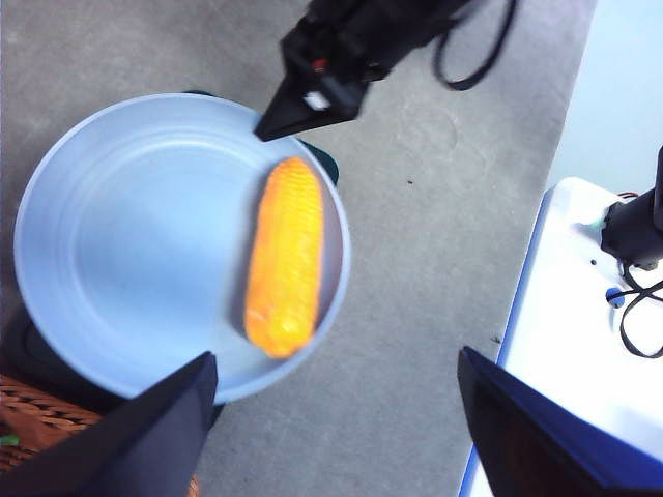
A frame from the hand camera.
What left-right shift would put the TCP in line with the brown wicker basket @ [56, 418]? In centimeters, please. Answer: left by 17.0 cm
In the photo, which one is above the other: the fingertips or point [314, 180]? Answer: point [314, 180]
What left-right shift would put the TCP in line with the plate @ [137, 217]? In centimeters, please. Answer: left by 14.2 cm
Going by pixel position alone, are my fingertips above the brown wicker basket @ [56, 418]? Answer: yes
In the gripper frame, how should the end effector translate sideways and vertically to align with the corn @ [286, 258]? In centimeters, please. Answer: left by 3.7 cm, down by 4.6 cm
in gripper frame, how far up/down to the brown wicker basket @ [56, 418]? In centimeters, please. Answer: down by 12.4 cm
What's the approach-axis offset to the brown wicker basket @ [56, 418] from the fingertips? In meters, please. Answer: 0.125 m
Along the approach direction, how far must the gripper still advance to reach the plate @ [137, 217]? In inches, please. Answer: 8.3 in
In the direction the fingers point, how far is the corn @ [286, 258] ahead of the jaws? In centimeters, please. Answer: 19.1 cm
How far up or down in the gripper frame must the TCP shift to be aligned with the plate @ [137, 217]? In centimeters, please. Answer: down by 2.4 cm
